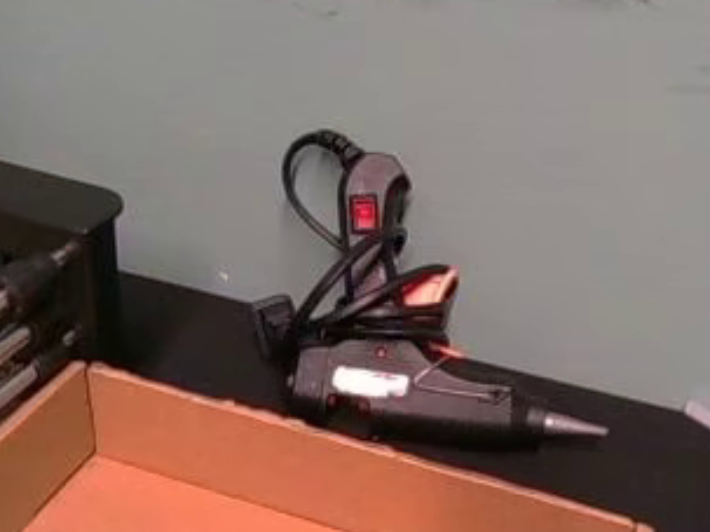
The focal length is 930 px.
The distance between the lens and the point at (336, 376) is 13.9 inches.
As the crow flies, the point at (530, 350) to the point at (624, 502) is 3.4 inches.
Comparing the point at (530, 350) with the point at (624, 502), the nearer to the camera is the point at (624, 502).
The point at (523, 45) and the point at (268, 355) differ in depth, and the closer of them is the point at (523, 45).
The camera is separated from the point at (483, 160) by 14.4 inches.
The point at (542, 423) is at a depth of 13.8 inches.
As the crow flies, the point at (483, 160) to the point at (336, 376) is 4.0 inches.
